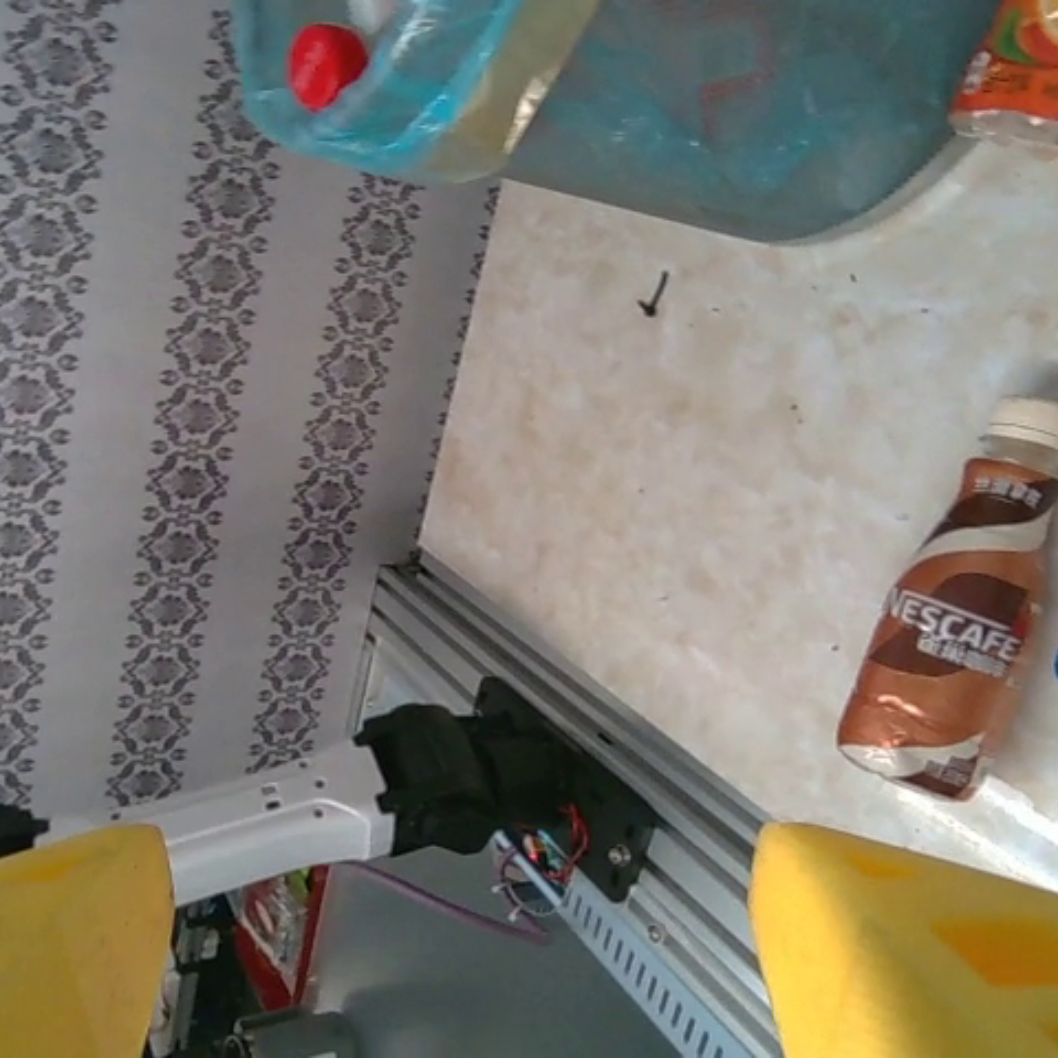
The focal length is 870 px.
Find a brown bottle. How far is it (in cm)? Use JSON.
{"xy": [931, 706], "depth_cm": 34.0}
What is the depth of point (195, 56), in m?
0.648
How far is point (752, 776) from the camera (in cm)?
47.9
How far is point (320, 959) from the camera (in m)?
0.942
